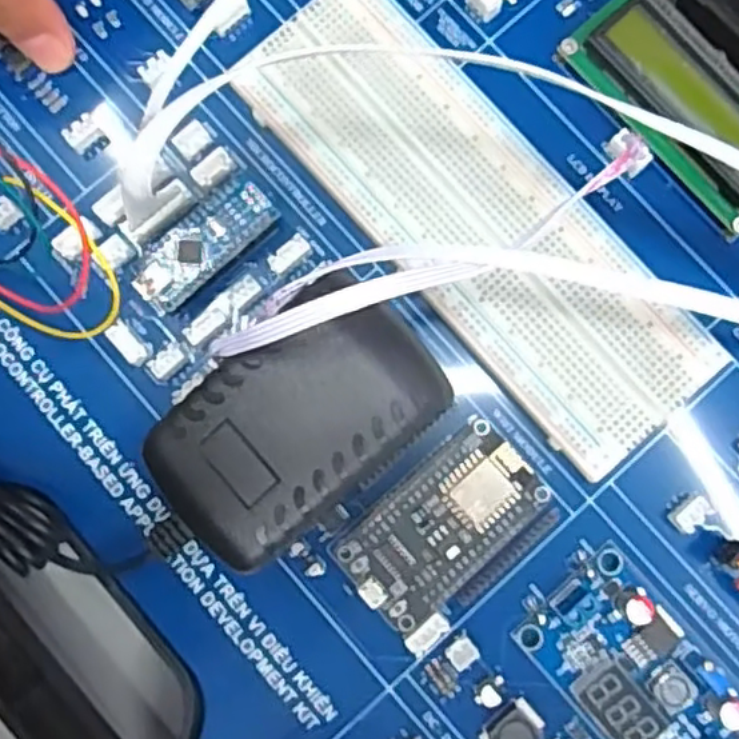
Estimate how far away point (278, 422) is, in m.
0.215
